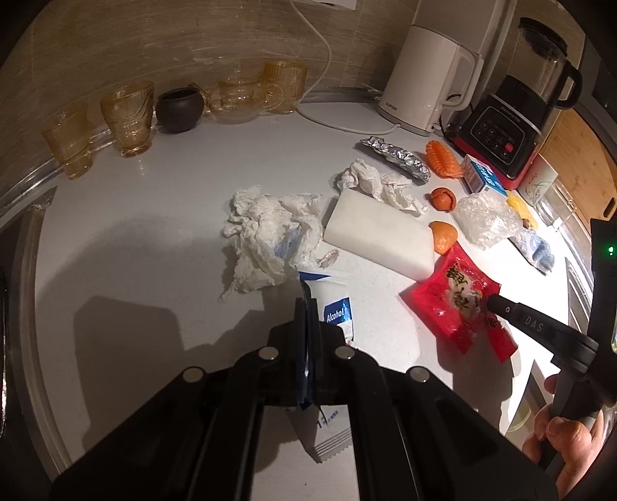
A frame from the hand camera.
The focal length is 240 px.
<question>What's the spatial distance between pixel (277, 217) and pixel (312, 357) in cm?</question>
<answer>Roughly 12.0 cm in a straight line.</answer>
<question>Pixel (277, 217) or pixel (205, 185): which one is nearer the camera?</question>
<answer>Pixel (277, 217) is nearer.</answer>
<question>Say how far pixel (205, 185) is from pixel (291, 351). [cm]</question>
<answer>It's about 19.8 cm.</answer>
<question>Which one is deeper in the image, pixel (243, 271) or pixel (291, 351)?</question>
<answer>Probably pixel (243, 271).</answer>
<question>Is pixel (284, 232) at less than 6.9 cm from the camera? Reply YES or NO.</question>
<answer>NO</answer>
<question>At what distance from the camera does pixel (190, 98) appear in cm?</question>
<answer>That's 24.7 cm.</answer>
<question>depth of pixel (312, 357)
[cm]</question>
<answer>Looks like 7.7 cm.</answer>
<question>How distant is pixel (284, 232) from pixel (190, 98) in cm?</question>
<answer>I'd say 25.2 cm.</answer>
